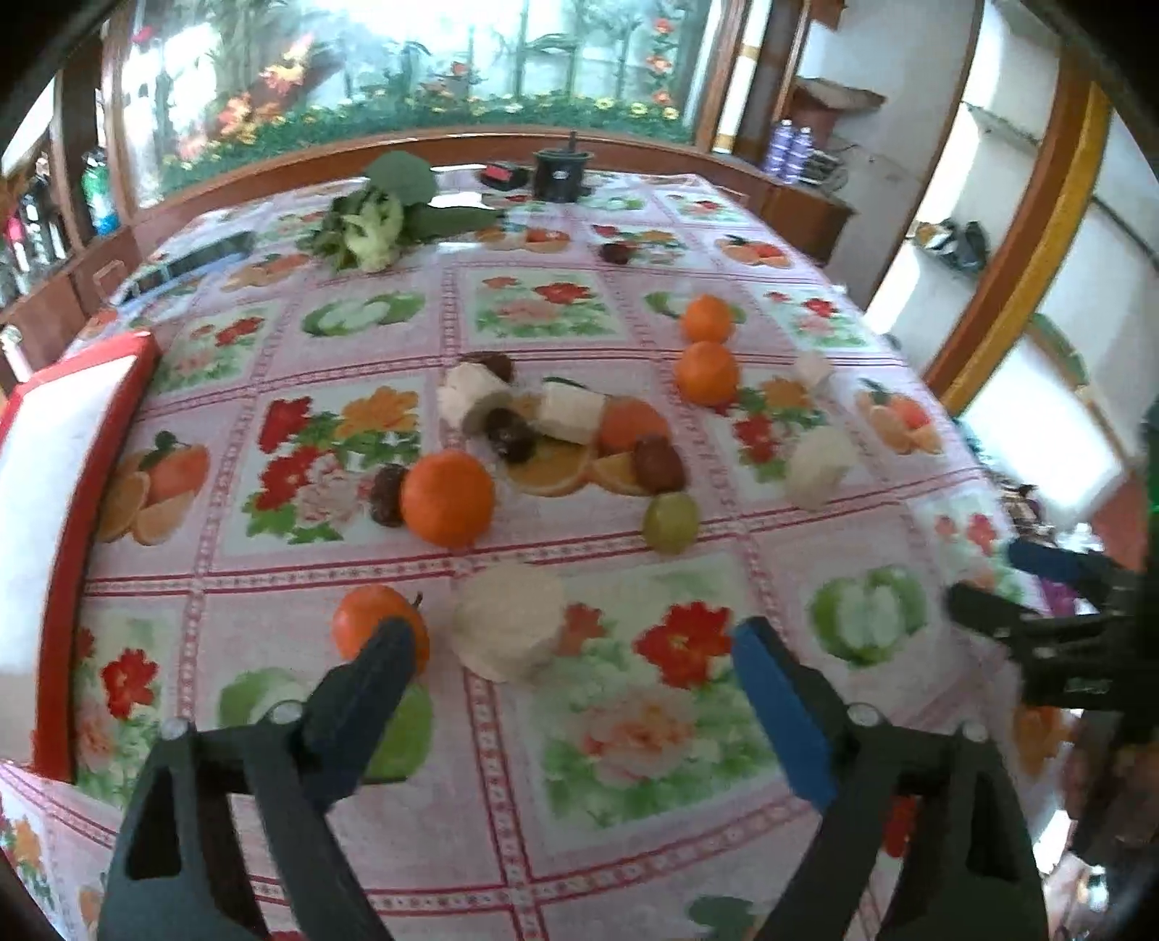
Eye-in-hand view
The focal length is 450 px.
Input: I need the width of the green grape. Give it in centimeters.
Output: 2.3 cm
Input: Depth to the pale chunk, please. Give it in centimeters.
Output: 12.6 cm
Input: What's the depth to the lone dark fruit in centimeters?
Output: 32.5 cm
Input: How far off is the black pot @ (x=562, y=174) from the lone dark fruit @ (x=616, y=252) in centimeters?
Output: 17.8 cm
